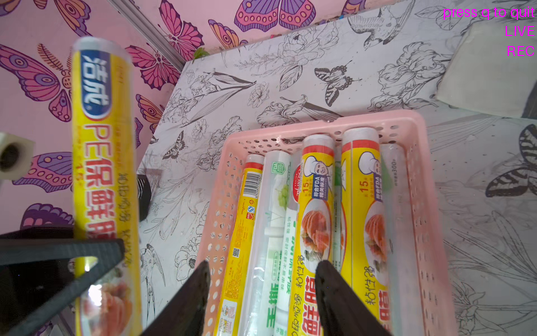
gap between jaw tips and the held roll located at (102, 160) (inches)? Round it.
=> about 5 in
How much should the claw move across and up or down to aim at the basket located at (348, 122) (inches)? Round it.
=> 4 in to the right; 1 in up
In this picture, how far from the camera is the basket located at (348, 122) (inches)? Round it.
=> about 9 in
